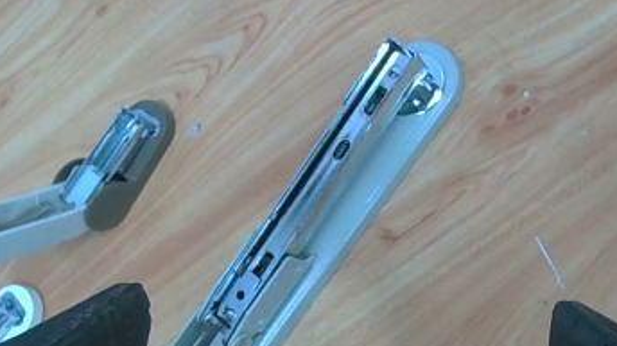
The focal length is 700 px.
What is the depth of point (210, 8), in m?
0.35
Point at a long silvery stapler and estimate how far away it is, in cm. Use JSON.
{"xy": [399, 103], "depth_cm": 28.7}
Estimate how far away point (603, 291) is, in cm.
26.3
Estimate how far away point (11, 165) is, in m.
0.37
